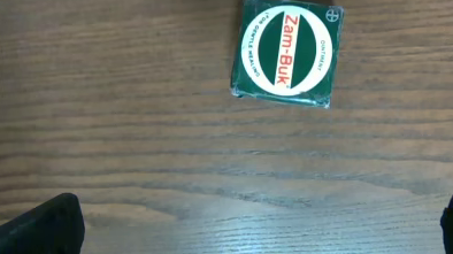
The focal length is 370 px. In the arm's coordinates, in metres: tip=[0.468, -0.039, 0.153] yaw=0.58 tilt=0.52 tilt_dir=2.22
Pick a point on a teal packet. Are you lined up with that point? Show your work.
Teal packet: at (285, 61)
Spot straight below the gripper: (266, 147)
Error right in the picture ≈ 0.012 m
Error up in the picture ≈ 0.055 m
Picture right, in the arm's axes = (cos(yaw), sin(yaw)) = (cos(0.58), sin(0.58)) = (0.836, 0.548)
Picture up, in the arm's axes = (-sin(yaw), cos(yaw)) = (-0.548, 0.836)
Move = error right · picture right + error up · picture up = 0.012 · (0.836, 0.548) + 0.055 · (-0.548, 0.836) = (-0.020, 0.053) m
Goal = tip + move = (0.468, -0.039) + (-0.020, 0.053) = (0.448, 0.014) m
Length of the move = √((-0.020)² + 0.053²) = 0.057 m
Lined up (within 0.02 m)? 0.057 ≥ 0.02, so no
